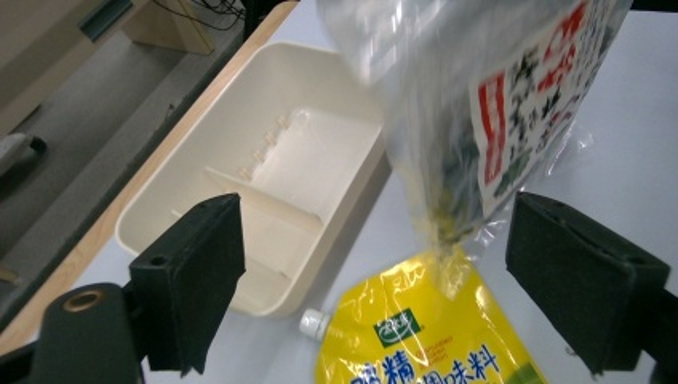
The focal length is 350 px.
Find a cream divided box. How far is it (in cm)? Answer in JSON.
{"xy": [280, 146], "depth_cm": 39.0}
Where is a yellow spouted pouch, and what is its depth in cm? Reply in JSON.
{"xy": [419, 330], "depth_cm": 26.1}
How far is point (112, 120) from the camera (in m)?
1.496
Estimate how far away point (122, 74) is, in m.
1.657
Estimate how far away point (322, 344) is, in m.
0.265
